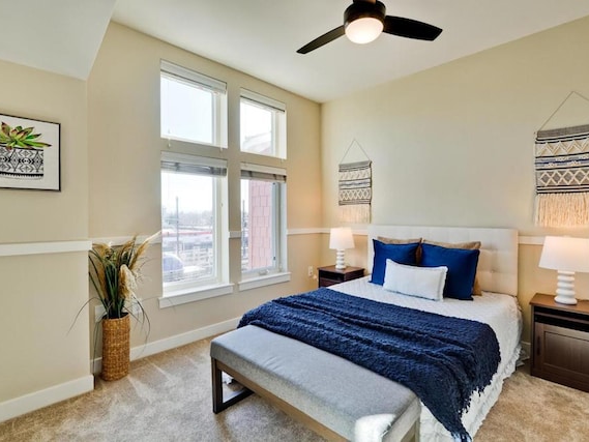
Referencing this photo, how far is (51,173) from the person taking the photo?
2.15 m

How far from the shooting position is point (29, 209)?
81.7 inches

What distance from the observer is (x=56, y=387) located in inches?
84.5

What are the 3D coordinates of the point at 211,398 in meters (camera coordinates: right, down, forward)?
(-0.59, 1.26, 2.20)

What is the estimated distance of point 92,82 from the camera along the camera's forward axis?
8.28 feet

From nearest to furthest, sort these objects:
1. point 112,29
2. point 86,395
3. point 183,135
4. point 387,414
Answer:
point 387,414, point 86,395, point 112,29, point 183,135

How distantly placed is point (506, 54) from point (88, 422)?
449cm

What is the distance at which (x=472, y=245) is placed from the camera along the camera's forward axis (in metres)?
2.94

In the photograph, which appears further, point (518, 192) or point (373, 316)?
point (518, 192)

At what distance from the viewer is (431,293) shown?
8.84 ft

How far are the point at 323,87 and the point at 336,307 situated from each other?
2825mm

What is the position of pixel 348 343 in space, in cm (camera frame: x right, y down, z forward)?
(32, 72, 182)

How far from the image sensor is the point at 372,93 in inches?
156

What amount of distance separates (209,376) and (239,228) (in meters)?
1.58

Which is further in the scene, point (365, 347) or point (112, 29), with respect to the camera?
point (112, 29)

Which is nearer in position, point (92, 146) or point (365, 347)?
point (365, 347)

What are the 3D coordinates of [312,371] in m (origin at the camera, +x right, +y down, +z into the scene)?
(0.09, 0.79, 1.62)

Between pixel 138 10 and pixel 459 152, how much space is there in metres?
3.23

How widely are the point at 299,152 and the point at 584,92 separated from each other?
2.89 meters

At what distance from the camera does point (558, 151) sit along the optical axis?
8.74 ft

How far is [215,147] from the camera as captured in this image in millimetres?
3328

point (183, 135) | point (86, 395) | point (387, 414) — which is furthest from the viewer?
point (183, 135)

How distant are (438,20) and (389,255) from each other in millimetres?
2129
